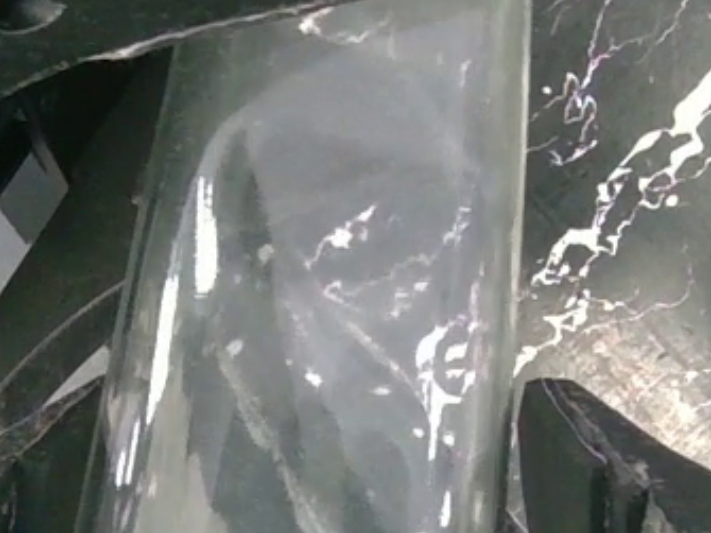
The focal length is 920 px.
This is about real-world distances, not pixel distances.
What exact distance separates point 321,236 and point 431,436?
0.102 ft

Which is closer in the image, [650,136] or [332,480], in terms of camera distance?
[332,480]

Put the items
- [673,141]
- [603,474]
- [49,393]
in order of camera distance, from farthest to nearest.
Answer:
[673,141]
[49,393]
[603,474]

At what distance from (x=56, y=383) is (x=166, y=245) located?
6.5cm

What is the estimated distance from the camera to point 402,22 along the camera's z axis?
0.134 m

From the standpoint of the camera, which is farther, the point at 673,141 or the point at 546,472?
the point at 673,141

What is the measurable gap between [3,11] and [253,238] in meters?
0.042

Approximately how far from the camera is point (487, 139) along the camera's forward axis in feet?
0.440

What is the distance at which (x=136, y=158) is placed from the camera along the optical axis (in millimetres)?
187

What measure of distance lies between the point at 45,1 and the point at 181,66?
0.030 metres

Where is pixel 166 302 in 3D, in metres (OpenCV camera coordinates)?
(-0.026, 0.005, 0.126)

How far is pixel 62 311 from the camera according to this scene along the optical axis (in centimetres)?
17.5

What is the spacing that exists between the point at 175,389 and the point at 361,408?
25mm

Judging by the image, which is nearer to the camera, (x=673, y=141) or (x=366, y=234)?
(x=366, y=234)

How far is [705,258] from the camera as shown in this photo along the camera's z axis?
376 millimetres

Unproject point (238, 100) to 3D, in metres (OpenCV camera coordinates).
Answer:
(-0.016, -0.023, 0.131)

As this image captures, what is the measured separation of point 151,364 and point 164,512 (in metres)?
0.020

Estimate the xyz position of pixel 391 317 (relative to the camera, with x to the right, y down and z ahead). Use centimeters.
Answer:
(0.5, 0.7, 12.6)

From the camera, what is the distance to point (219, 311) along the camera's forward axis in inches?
4.91

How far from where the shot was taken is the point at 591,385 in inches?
15.70

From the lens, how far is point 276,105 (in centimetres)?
13.1

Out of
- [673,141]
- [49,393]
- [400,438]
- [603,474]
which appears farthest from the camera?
[673,141]

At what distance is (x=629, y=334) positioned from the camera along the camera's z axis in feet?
1.284
